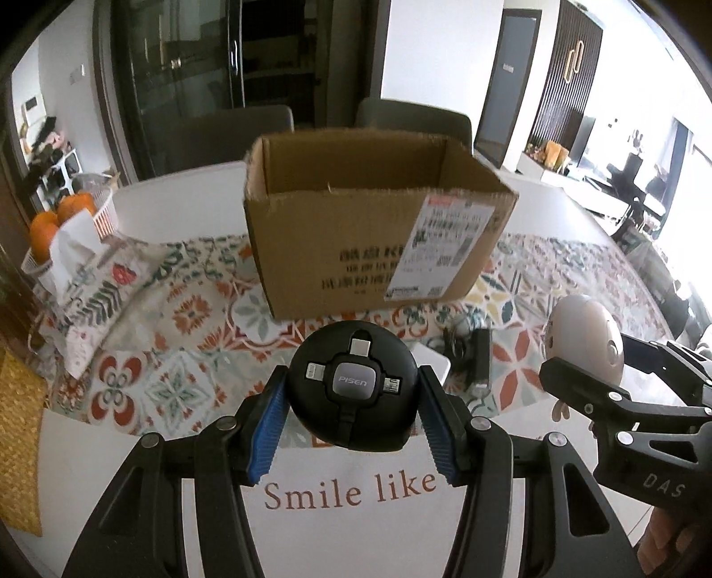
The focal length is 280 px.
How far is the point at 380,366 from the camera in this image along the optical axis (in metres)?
0.106

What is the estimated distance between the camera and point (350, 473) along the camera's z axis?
195mm

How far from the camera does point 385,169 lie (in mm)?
326

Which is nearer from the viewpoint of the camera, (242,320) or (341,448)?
(341,448)

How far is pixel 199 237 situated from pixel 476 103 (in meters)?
1.600

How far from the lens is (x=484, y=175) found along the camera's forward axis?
25.5 cm

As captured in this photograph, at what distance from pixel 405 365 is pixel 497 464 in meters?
0.057

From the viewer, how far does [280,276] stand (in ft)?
0.768

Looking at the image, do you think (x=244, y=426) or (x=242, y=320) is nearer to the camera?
(x=244, y=426)

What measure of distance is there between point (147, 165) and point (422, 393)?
196.4cm

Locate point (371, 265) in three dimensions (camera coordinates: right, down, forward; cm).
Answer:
(1.4, -2.1, 24.5)

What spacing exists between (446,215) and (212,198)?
43.9 centimetres

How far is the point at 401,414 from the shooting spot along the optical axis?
0.323ft

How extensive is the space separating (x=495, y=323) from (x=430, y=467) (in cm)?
19.3

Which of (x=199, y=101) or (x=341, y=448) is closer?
(x=341, y=448)

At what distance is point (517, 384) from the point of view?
25.7cm

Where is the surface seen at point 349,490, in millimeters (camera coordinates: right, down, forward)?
(-5, 168, 185)

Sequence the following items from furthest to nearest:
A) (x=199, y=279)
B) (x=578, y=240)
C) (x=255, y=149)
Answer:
(x=578, y=240) > (x=199, y=279) > (x=255, y=149)

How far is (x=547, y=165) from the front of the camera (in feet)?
6.445

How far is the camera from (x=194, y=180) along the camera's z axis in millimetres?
506

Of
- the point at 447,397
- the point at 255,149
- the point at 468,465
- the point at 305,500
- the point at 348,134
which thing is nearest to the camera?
the point at 468,465

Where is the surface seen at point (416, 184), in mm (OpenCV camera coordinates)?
(83, -143, 352)

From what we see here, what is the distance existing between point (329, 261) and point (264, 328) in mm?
114
